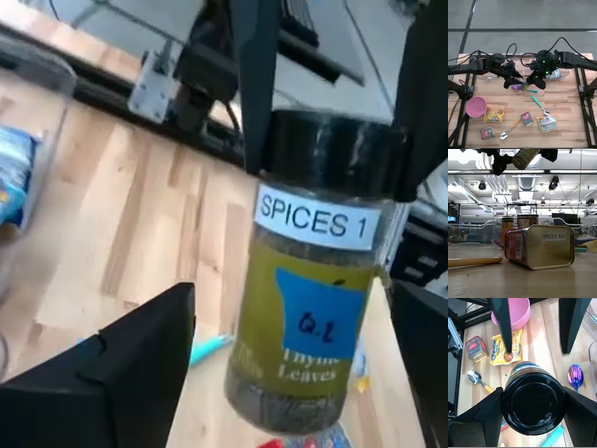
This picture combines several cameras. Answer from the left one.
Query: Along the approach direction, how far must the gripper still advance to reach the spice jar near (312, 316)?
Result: About 0.6 centimetres
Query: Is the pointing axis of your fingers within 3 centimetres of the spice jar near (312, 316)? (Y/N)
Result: Y
